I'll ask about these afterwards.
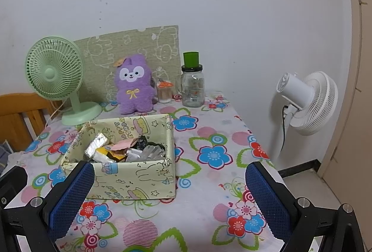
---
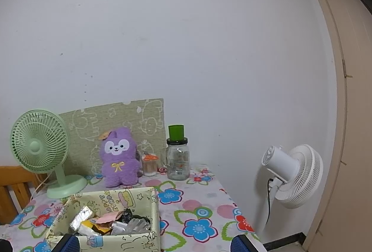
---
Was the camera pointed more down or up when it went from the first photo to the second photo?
up
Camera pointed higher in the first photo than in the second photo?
no
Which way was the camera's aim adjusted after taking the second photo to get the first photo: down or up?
down
